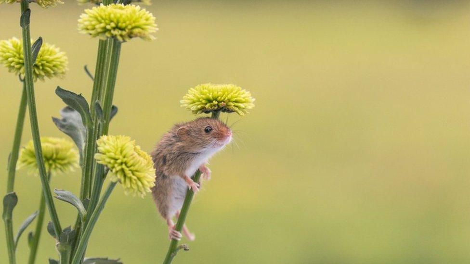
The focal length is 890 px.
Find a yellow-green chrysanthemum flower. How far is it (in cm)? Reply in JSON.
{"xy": [118, 22], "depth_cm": 31.0}
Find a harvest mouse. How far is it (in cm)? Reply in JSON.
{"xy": [184, 164], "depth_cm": 38.2}
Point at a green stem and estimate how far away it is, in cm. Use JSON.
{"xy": [106, 111], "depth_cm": 32.8}
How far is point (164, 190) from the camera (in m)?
0.394
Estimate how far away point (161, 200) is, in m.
0.396
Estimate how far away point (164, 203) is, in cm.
39.4
